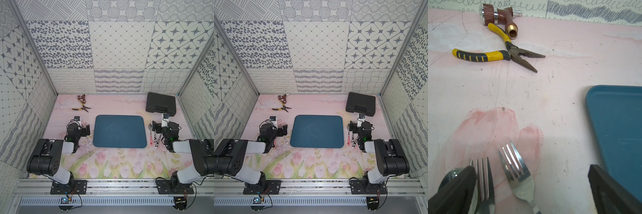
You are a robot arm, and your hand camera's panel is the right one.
Gripper aimed at the slanted fork seen at column 516, row 171, within 5 centimetres? True or false?
True.
Gripper aimed at the straight fork seen at column 482, row 178, within 4.4 centimetres? True or false?
False.
What distance along the pointing axis separates the jaws from the hose nozzle seen at column 500, row 15? Round it. Say it as you would aloud.
Twenty-six centimetres.
Relative to the claw's center line in the wrist camera, how far up or down is the hose nozzle seen at column 500, row 15? Round it. Say it as you would aloud.
Thirteen centimetres up.
